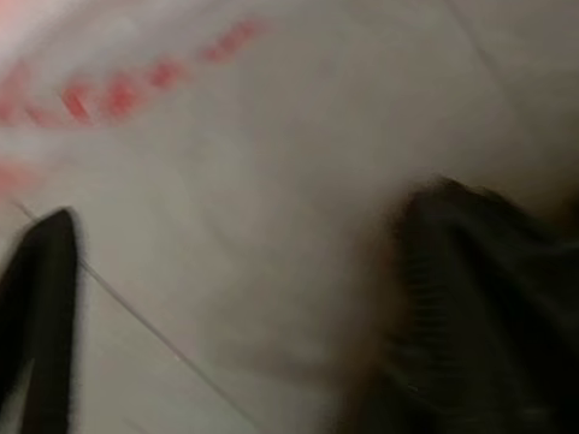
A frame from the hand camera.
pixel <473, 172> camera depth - 607 millimetres
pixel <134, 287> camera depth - 550 millimetres
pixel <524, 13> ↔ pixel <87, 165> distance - 317 millimetres
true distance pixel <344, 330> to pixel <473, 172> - 151 millimetres
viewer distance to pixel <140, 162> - 520 millimetres
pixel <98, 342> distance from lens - 556 millimetres
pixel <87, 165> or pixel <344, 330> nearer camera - Pixel <87, 165>
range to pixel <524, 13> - 578 millimetres
